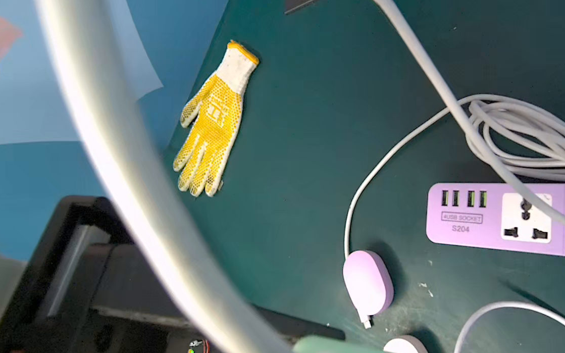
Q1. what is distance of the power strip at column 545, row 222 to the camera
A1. About 0.213 metres.

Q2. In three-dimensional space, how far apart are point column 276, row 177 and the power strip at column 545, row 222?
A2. About 0.316 metres.

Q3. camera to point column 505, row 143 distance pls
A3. About 0.267 metres.

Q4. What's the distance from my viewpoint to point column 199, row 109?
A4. About 0.606 metres.

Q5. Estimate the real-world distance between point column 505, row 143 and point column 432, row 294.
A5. About 0.143 metres.

